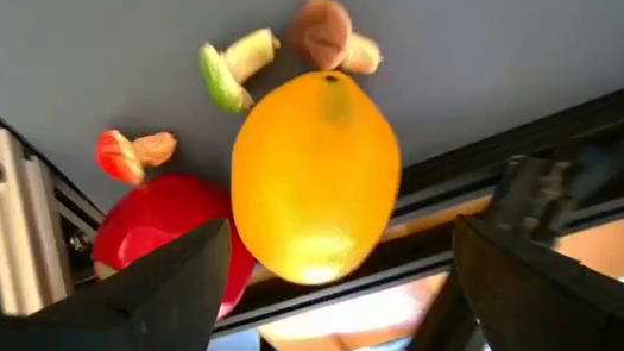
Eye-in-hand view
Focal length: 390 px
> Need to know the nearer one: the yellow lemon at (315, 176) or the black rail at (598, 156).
yellow lemon
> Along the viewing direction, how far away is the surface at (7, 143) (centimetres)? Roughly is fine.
16
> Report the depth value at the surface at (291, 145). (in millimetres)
113
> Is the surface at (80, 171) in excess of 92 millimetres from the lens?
Yes
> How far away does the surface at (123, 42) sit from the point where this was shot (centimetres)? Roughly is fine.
14
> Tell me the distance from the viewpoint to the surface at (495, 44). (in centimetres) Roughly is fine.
15
